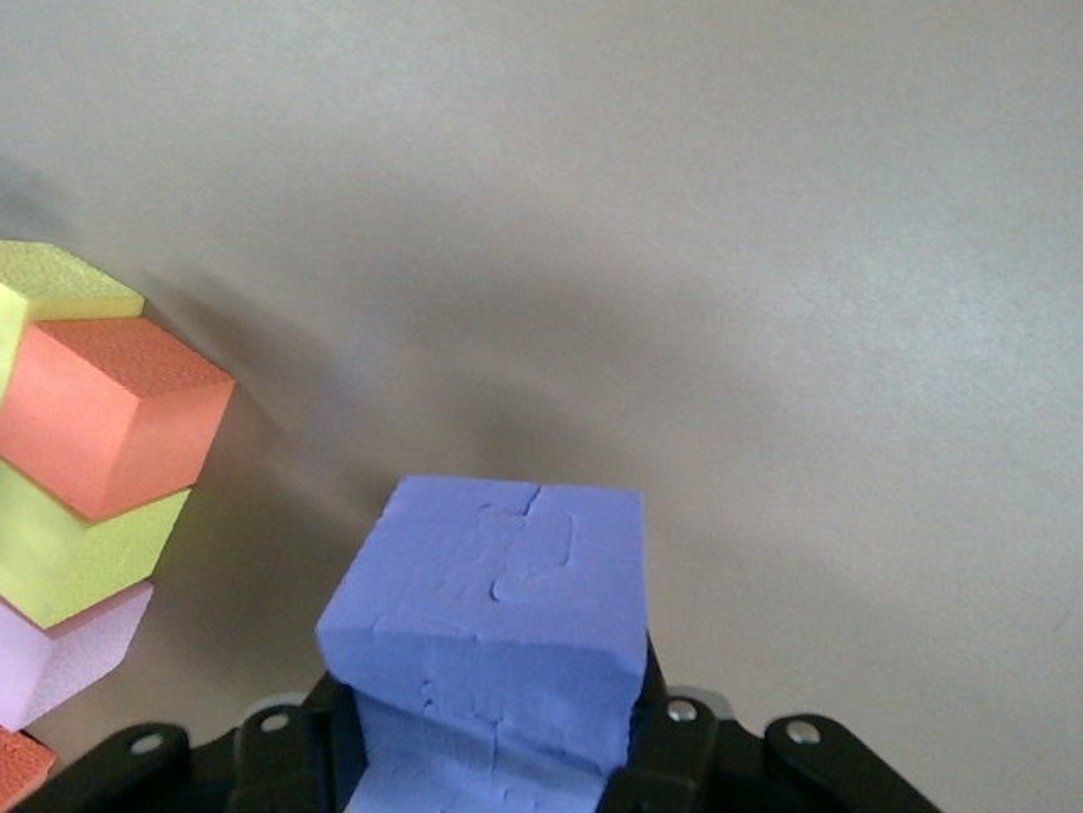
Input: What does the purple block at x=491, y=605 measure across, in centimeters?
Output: About 6.3 cm
